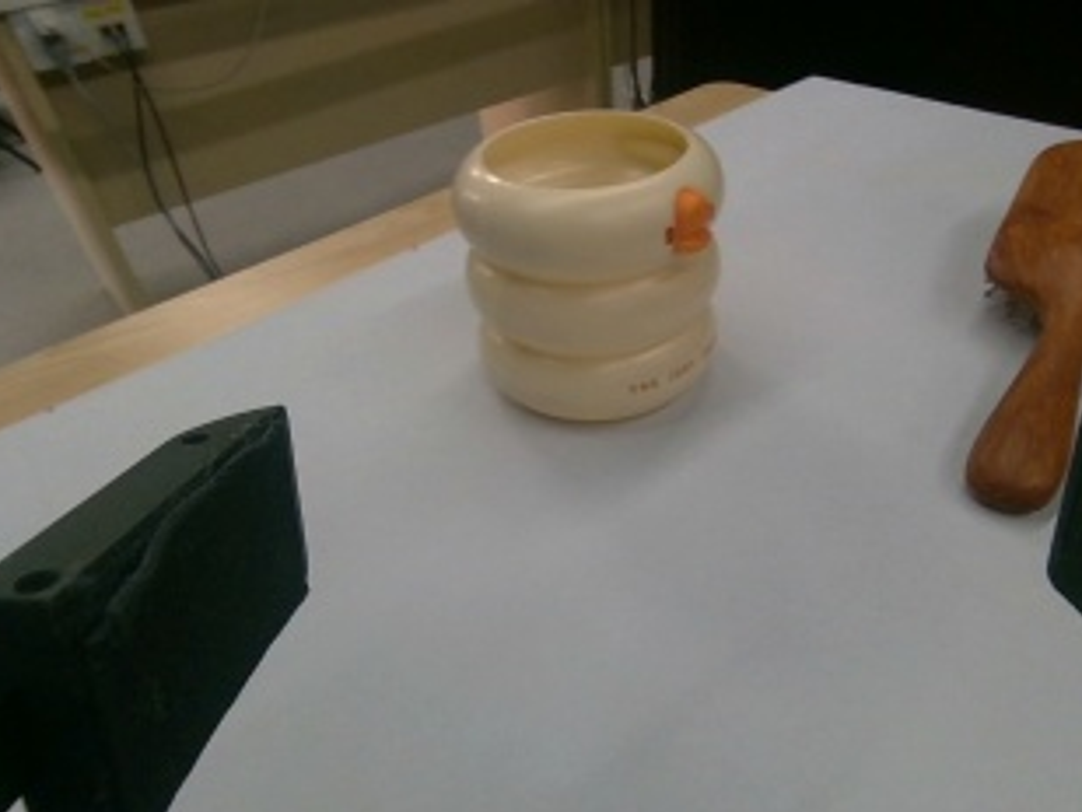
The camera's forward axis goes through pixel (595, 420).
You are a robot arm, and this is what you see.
Where would the cup be in the camera's coordinate system (x right, y down, z forward)? Give x, y, z in meters. (-0.002, -0.055, 0.265)
